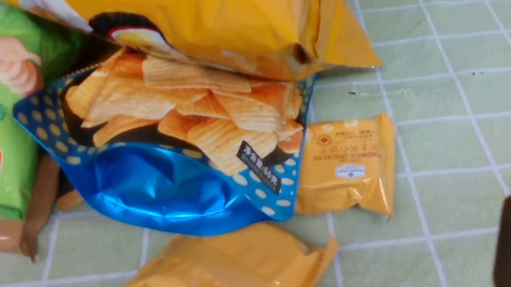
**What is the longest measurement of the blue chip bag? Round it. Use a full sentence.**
Lengthwise, the blue chip bag comes in at around 13 centimetres.

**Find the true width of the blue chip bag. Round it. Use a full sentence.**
Side to side, the width of the blue chip bag is about 7 centimetres.

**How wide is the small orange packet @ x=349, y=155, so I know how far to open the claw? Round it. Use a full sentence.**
The physical width of the small orange packet @ x=349, y=155 comes out to 5 centimetres.

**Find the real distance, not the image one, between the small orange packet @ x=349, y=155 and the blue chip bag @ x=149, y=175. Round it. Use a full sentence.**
The distance of the small orange packet @ x=349, y=155 from the blue chip bag @ x=149, y=175 is about 10 centimetres.

